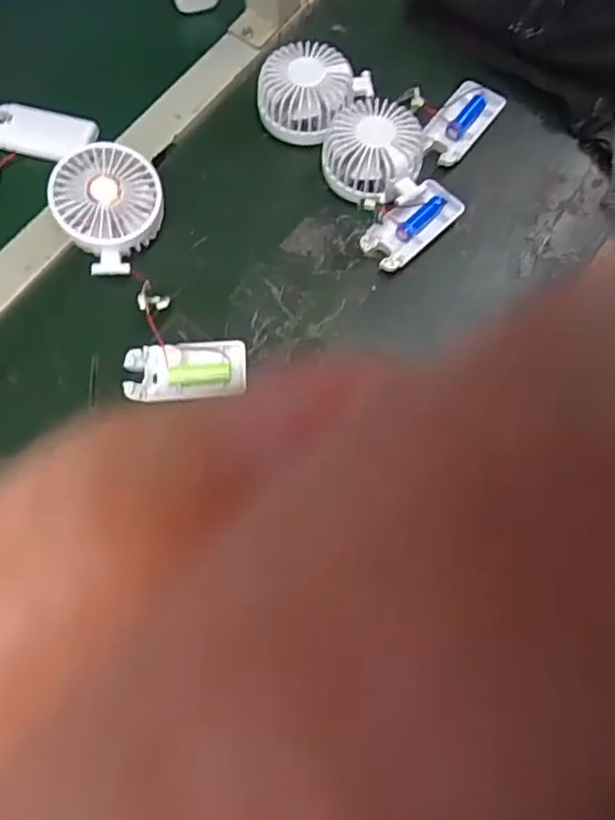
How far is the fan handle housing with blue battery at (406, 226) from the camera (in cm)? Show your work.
Endpoints: (437, 182), (365, 255)
Actual span ≈ 9.0 cm
Apparent span = √((437 − 365)² + (255 − 182)²) = 103 px
Focal length ≈ 570 px
Depth = focal length × actual span / apparent span = 570 × 9.0 / 103 = 49.8 cm
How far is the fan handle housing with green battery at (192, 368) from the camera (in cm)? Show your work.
Endpoints: (123, 381), (246, 374)
Actual span ≈ 9.9 cm
Apparent span = √((246 − 123)² + (381 − 374)²) = 123 px
Depth = focal length × actual span / apparent span = 570 × 9.9 / 123 = 45.9 cm
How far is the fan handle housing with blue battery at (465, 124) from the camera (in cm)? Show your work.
Endpoints: (498, 93), (438, 166)
Actual span ≈ 8.8 cm
Apparent span = √((498 − 438)² + (166 − 93)²) = 94 px
Depth = focal length × actual span / apparent span = 570 × 8.8 / 94 = 53.4 cm
